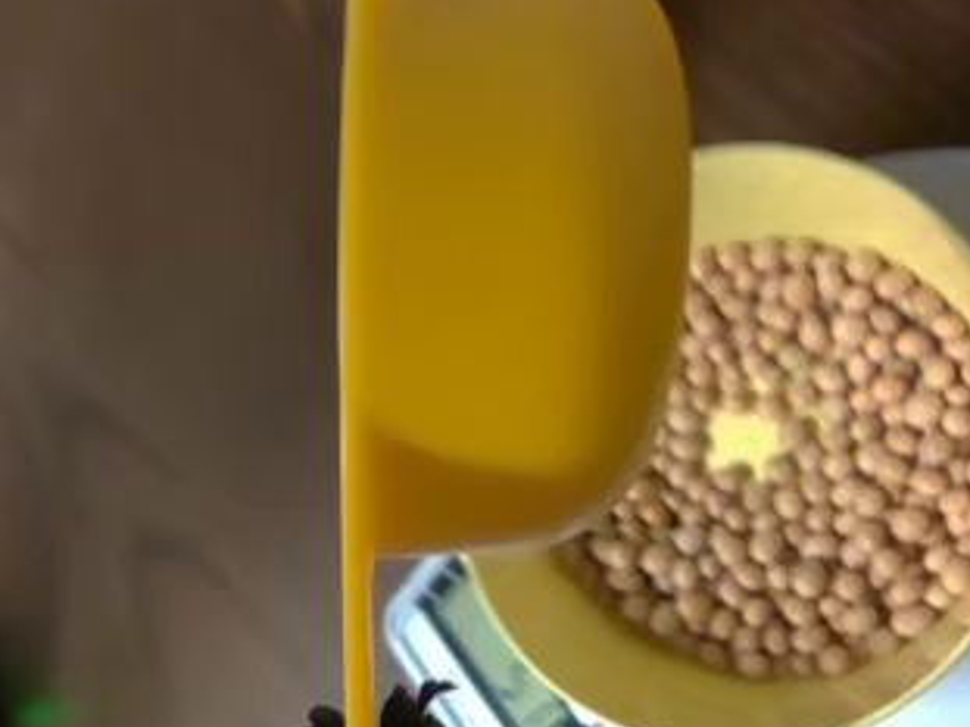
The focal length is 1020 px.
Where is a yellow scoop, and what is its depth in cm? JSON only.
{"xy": [513, 67], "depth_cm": 8.6}
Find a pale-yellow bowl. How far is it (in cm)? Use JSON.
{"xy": [775, 188], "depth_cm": 20.2}
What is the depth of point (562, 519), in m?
0.092
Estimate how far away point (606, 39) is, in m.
0.089
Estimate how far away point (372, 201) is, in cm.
8.3
